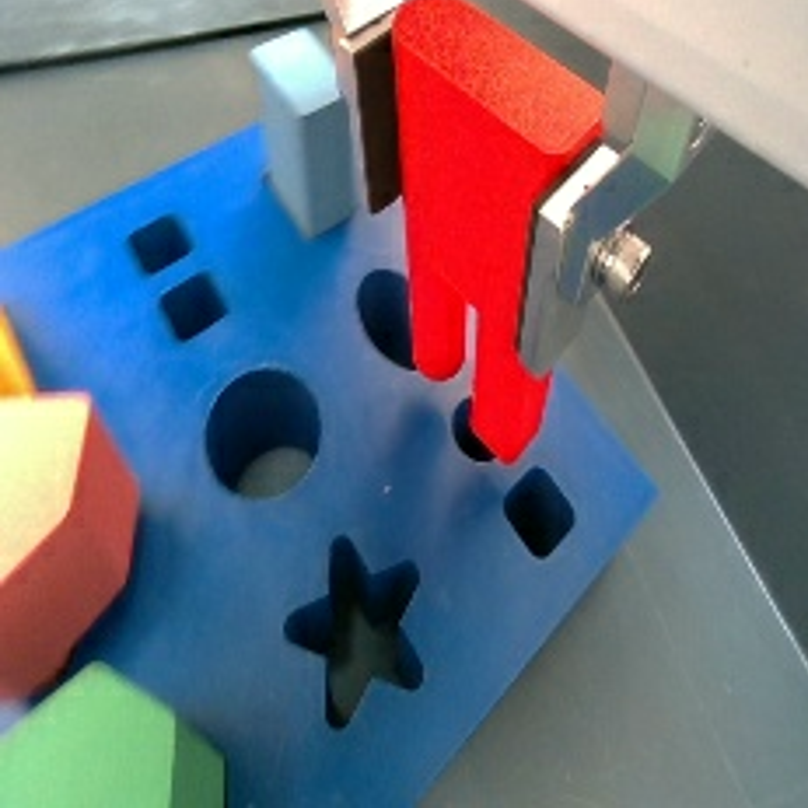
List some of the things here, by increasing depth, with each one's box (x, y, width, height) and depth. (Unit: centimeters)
1. green block: [0, 665, 224, 143]; 11.3 cm
2. orange block: [0, 395, 140, 305]; 13.6 cm
3. light blue rectangular block: [252, 28, 105, 210]; 21.2 cm
4. blue shape sorter board: [0, 129, 654, 679]; 21.6 cm

